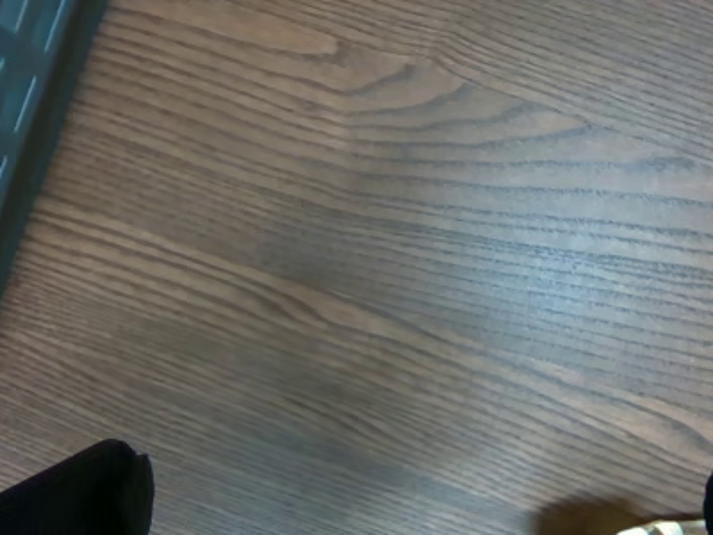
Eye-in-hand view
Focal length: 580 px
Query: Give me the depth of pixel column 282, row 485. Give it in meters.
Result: 0.293 m.
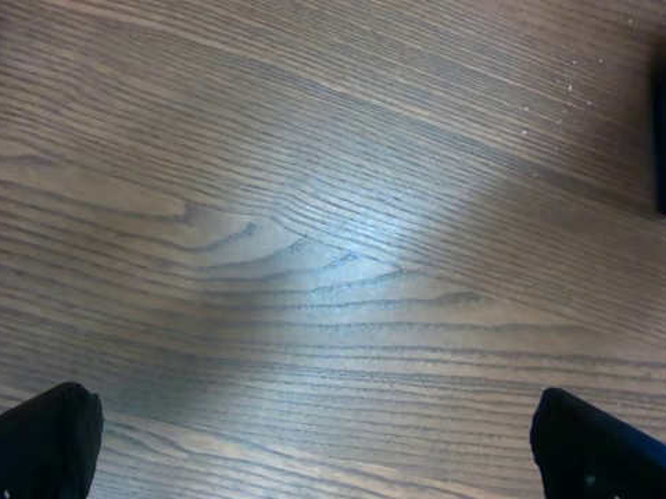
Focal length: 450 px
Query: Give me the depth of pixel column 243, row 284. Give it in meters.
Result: 0.256 m.
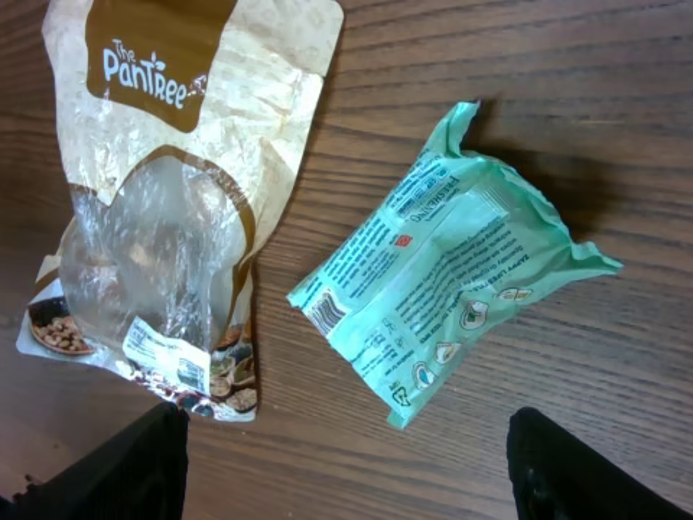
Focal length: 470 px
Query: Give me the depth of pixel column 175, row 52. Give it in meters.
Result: 0.189 m.
